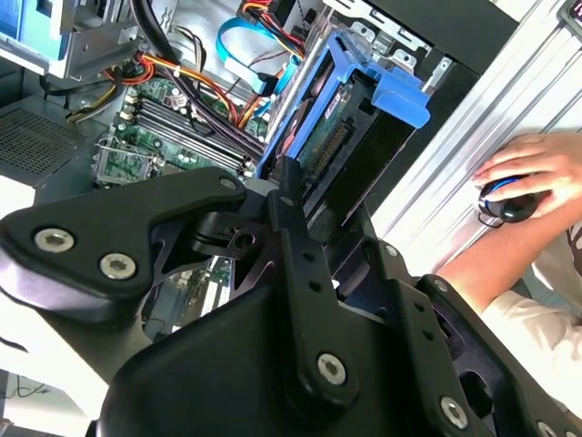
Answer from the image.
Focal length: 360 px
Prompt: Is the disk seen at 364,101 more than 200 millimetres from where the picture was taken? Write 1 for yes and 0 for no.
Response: 0

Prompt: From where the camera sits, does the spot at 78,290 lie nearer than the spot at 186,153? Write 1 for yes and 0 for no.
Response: 1

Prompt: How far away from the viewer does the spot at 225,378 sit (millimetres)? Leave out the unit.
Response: 61

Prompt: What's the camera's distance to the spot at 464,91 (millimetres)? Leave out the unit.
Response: 243

